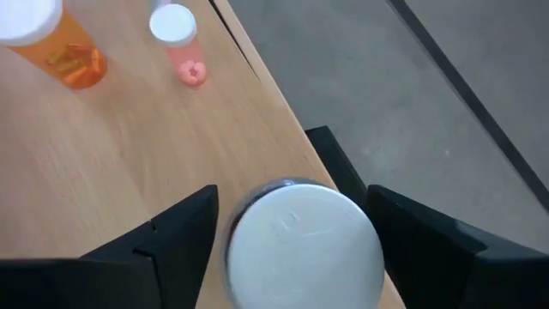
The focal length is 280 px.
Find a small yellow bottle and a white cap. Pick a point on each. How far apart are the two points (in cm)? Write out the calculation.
Small yellow bottle: pixel (43, 33), depth ≈ 15.8 cm
White cap: pixel (172, 22), depth ≈ 16.5 cm
Offset across the image ≈ 7.2 cm
Depth offset = 16.5 - 15.8 = 0.7 cm
Distance = sqrt(offset across the image^2 + depth offset^2) = sqrt(7.2^2 + 0.7^2) = 7.2 cm
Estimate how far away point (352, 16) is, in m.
1.384
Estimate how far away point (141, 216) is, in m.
0.195
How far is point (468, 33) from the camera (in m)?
1.443
